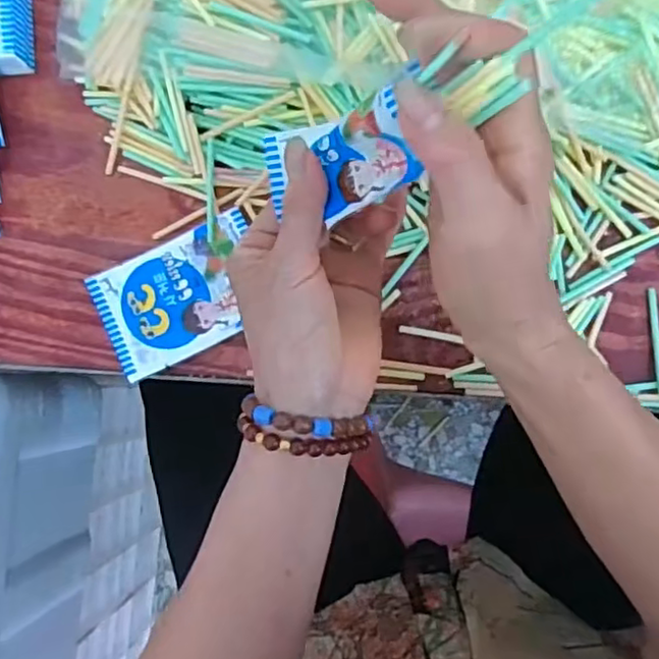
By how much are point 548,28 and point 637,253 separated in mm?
141

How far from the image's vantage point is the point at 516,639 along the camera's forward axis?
0.400m

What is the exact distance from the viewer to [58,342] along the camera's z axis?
404mm

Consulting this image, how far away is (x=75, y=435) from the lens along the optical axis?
55.2 centimetres

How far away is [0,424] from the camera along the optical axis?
438mm

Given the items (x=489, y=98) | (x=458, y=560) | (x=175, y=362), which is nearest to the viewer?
(x=489, y=98)

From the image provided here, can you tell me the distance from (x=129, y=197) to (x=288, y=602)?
25.5 centimetres

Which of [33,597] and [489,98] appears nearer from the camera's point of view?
[489,98]

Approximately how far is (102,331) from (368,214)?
192 millimetres

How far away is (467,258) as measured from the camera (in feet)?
0.843

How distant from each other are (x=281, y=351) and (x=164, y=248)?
0.146 meters

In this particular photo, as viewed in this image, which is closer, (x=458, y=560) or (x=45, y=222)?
(x=45, y=222)

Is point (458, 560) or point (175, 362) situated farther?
point (458, 560)

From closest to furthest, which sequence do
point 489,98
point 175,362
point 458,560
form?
point 489,98 < point 175,362 < point 458,560

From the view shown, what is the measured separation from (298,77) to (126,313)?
0.176 meters

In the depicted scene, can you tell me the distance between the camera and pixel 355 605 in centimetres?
46.3

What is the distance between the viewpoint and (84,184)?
0.408m

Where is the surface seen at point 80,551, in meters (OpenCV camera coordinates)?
(-0.220, 0.194, 0.582)

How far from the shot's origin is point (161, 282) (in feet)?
1.315

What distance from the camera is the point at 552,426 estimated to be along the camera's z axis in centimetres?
28.9

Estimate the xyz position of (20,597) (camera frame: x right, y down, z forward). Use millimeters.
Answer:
(-222, 191, 475)

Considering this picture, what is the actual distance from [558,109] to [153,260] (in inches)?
10.09

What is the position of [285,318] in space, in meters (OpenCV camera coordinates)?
(-0.020, -0.006, 0.295)
